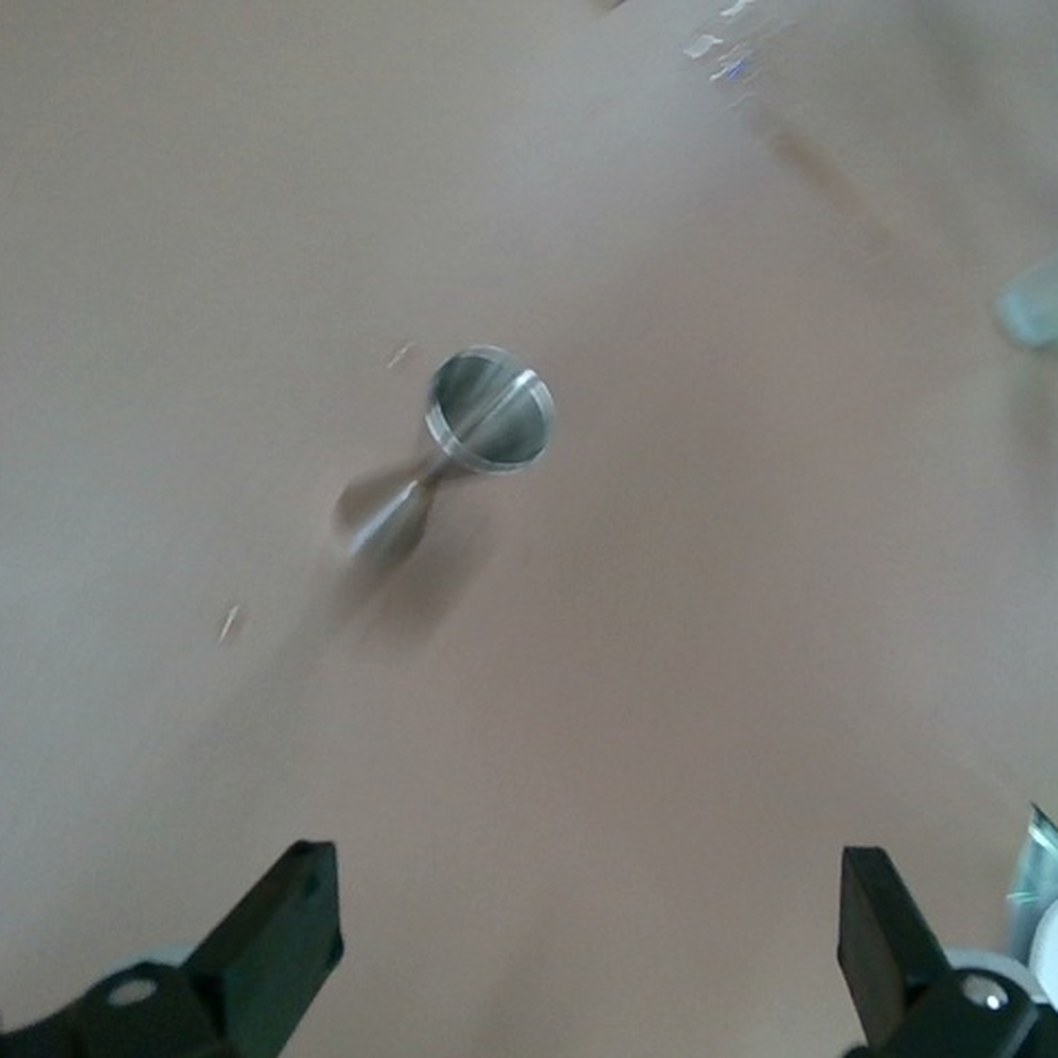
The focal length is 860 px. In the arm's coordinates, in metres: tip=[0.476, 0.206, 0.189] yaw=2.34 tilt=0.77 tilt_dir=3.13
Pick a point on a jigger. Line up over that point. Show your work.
Jigger: pixel (490, 417)
Going straight down, the gripper lands at: (319, 897)
Gap right in the picture ≈ 0.014 m
Gap up in the picture ≈ 0.161 m
Picture right, in the arm's axes = (cos(yaw), sin(yaw)) = (cos(2.34), sin(2.34)) = (-0.696, 0.718)
Picture up, in the arm's axes = (-sin(yaw), cos(yaw)) = (-0.718, -0.696)
Move = gap right · picture right + gap up · picture up = 0.014 · (-0.696, 0.718) + 0.161 · (-0.718, -0.696) = (-0.125, -0.102) m
Goal = tip + move = (0.476, 0.206) + (-0.125, -0.102) = (0.351, 0.104) m
Distance to move = √((-0.125)² + (-0.102)²) = 0.161 m
Lined up already (within 0.02 m)? 0.161 ≥ 0.02, so no
